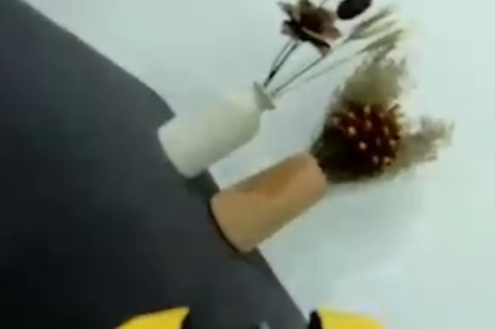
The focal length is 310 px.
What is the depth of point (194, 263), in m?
0.242
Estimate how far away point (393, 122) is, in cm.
34.8
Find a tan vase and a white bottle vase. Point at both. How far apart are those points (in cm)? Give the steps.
Tan vase: at (255, 208), depth ≈ 37.0 cm
White bottle vase: at (196, 138), depth ≈ 35.6 cm
Gap in the image plane ≈ 10.7 cm
Depth gap = 37.0 - 35.6 = 1.4 cm
Straight-line distance = √(gap in the image plane² + depth gap²) = √(10.7² + 1.4²) = 10.8 cm
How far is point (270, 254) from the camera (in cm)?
52.0
